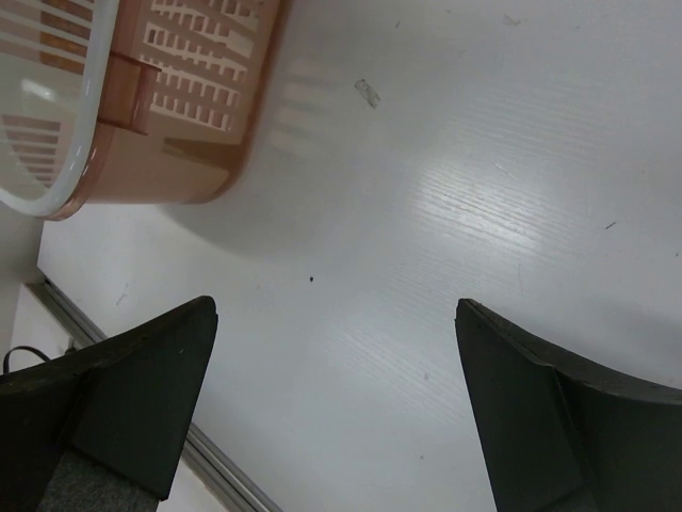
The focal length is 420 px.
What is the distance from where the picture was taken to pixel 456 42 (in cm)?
30.0

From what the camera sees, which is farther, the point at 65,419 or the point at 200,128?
the point at 200,128

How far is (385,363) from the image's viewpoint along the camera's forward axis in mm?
331

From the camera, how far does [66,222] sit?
0.64 meters

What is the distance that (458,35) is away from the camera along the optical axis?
0.30 metres

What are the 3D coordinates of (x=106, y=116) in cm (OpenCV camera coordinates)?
(-15.9, -8.9, 26.9)

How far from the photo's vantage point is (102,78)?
0.855ft

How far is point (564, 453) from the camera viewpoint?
73 millimetres

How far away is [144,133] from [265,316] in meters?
0.19

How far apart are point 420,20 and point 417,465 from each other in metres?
0.34

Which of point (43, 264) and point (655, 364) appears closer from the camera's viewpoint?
point (655, 364)

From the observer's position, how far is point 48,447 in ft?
0.22

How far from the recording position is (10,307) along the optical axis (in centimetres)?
71.4

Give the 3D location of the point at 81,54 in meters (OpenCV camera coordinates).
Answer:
(-0.325, -0.239, 0.500)

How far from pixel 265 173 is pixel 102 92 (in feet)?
0.53

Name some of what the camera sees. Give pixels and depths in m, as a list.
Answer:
- rack [181,107]: 0.323 m

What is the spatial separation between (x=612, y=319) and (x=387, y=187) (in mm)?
177

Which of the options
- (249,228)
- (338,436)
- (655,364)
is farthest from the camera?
(249,228)
